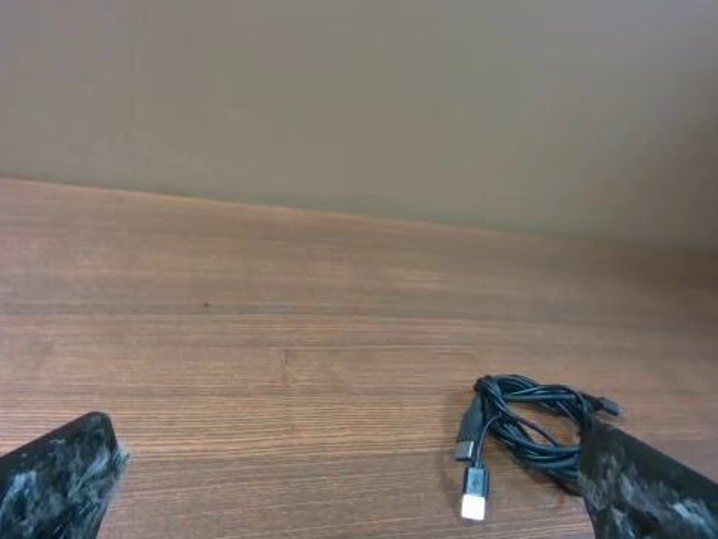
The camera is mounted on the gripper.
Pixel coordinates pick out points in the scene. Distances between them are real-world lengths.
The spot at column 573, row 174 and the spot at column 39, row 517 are 75.2 centimetres apart.
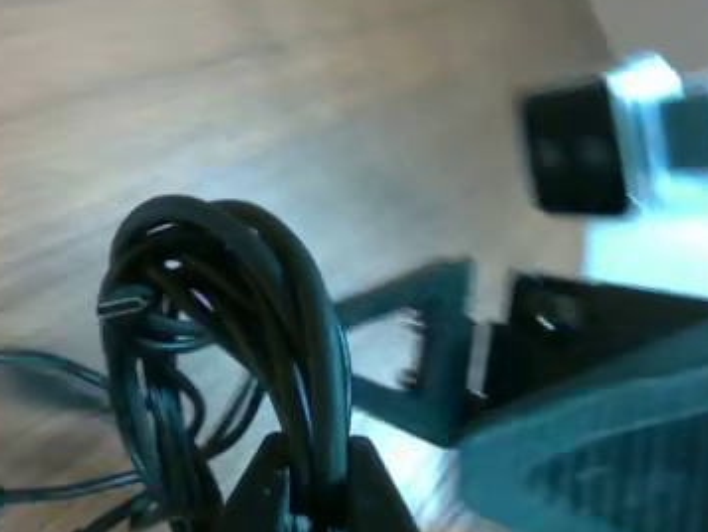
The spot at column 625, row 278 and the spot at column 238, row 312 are 13.0 centimetres apart.
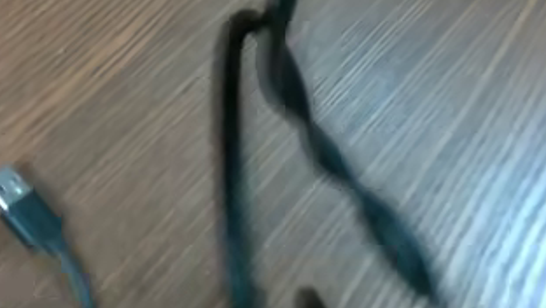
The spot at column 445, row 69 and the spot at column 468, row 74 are 1.2 centimetres apart.
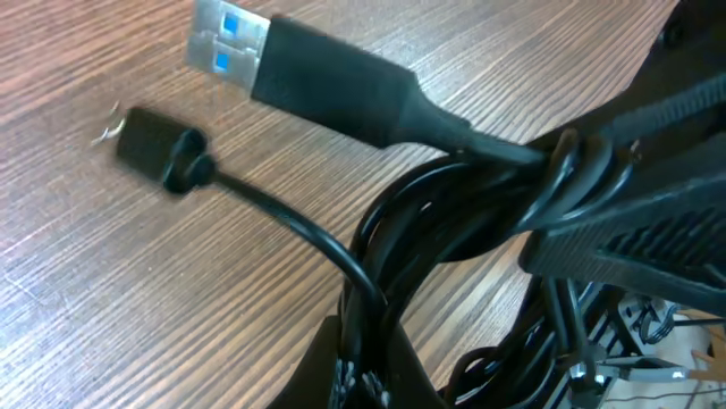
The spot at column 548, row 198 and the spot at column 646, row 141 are 3.2 centimetres apart.
